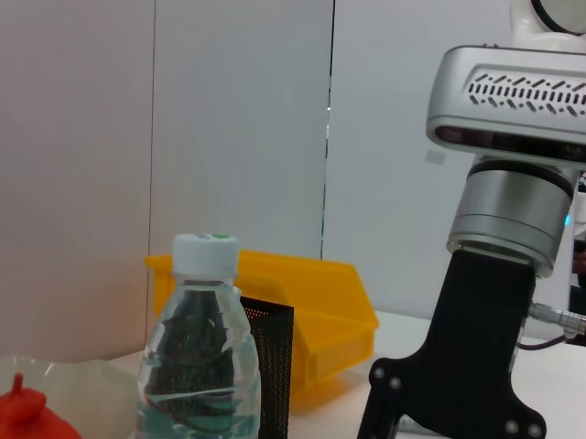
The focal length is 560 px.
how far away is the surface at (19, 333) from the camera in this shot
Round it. about 56 centimetres
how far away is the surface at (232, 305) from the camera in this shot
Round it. about 27 centimetres
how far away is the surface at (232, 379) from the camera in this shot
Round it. about 25 centimetres
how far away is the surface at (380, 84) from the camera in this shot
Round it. about 96 centimetres
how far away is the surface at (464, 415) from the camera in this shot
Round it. about 26 centimetres
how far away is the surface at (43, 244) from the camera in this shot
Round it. about 57 centimetres
